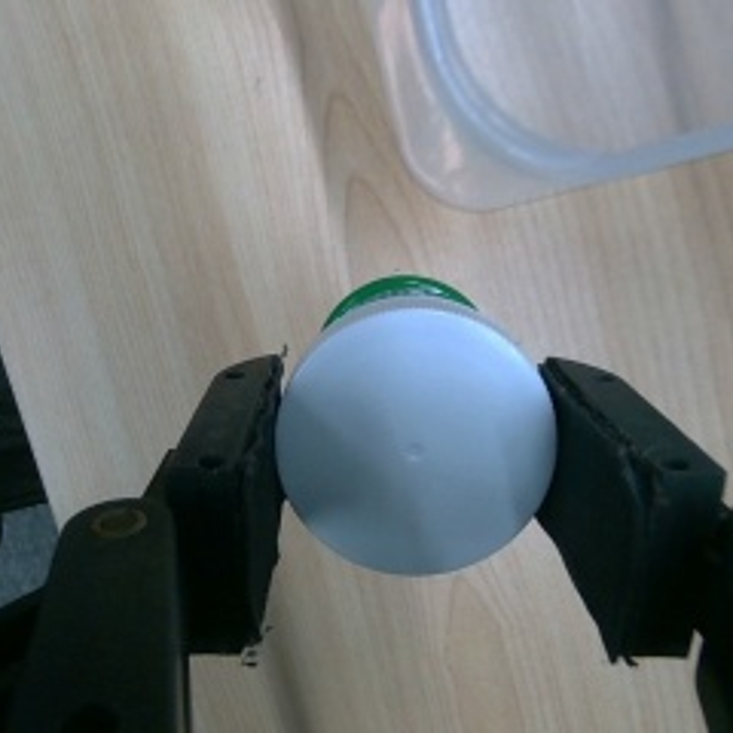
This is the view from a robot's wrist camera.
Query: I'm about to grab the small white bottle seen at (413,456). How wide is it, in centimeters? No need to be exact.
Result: ~4 centimeters
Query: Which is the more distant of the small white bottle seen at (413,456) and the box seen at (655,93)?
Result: The box
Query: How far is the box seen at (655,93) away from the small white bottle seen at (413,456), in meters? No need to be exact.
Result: ~0.20 meters
